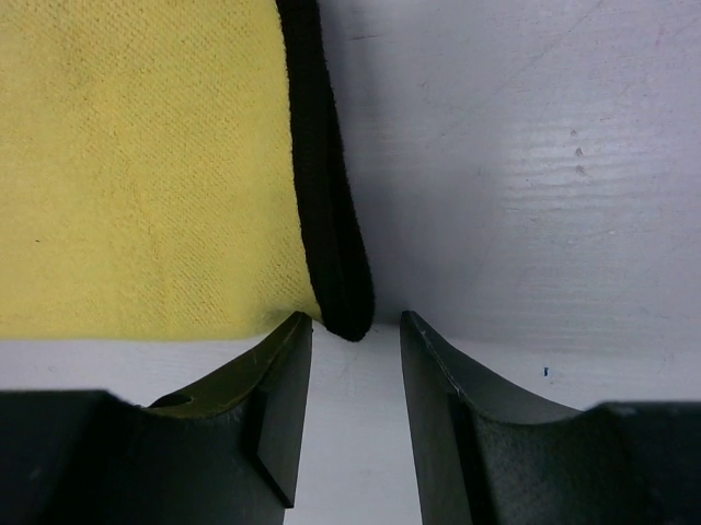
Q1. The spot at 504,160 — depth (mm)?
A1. 118 millimetres

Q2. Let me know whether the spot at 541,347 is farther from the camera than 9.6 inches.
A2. nope

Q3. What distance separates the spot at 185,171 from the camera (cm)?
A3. 13.8 centimetres

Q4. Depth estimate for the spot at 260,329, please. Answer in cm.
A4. 16.5 centimetres

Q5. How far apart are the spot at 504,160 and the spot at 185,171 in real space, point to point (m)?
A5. 0.098 metres

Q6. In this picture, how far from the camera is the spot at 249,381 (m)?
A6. 0.085 metres

